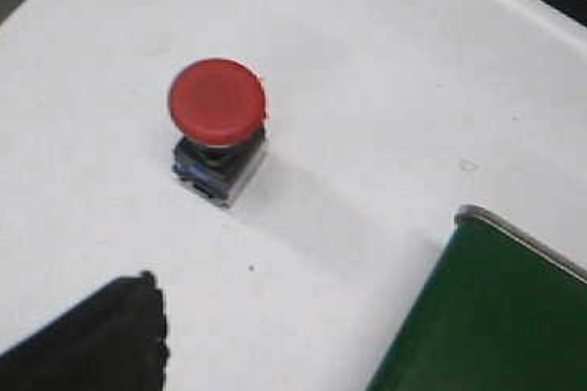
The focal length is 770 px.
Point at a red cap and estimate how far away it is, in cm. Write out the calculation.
Location: (217, 97)
Edge pixels: (170, 102), (265, 102)
Size in pixels = 265 - 170 = 95 px
Actual size ≈ 3.6 cm
Distance from the camera = focal length · actual size / size in pixels = 770 · 3.6 / 95 = 29.2 cm
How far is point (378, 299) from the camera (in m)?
0.362
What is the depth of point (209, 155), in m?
0.324
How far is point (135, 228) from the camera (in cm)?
35.5
